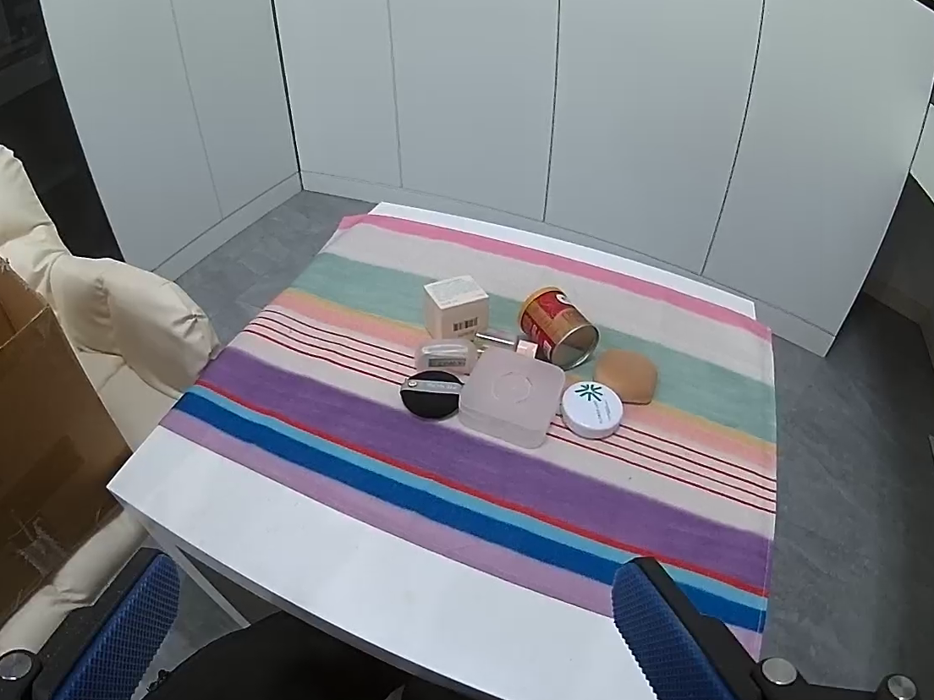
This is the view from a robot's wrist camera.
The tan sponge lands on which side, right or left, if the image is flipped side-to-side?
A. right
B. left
B.
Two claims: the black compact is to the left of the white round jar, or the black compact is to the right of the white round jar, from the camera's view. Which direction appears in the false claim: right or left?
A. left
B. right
B.
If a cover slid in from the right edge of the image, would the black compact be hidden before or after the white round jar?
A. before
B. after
B.
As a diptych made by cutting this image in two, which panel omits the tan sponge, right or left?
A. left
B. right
A.
